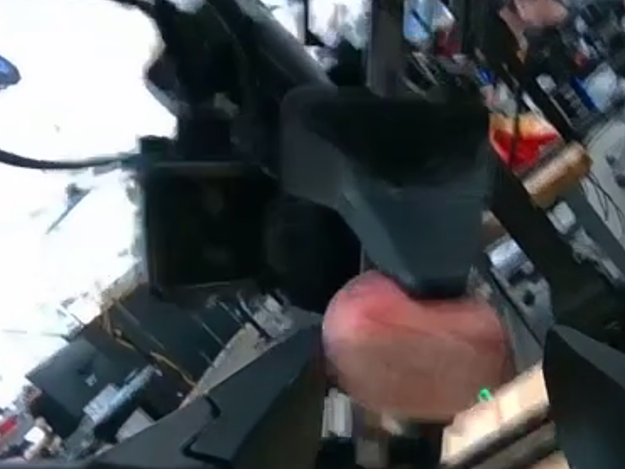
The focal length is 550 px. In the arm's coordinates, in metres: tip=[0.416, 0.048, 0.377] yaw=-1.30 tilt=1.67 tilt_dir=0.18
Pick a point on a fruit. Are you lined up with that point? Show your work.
Fruit: pixel (409, 348)
Going straight down, the gripper lands at: (445, 354)
Gap right in the picture ≈ -0.004 m
Gap up in the picture ≈ -0.001 m
Picture right, in the arm's axes = (cos(yaw), sin(yaw)) = (cos(-1.30), sin(-1.30)) = (0.267, -0.964)
Picture up, in the arm's axes = (-sin(yaw), cos(yaw)) = (0.964, 0.267)
Move = gap right · picture right + gap up · picture up = -0.004 · (0.267, -0.964) + (-0.001) · (0.964, 0.267) = (-0.002, 0.004) m
New position = tip + move = (0.416, 0.048) + (-0.002, 0.004) = (0.414, 0.052) m
Length of the move = √((-0.002)² + 0.004²) = 0.004 m
Lined up (within 0.02 m)? 0.004 < 0.02, so yes
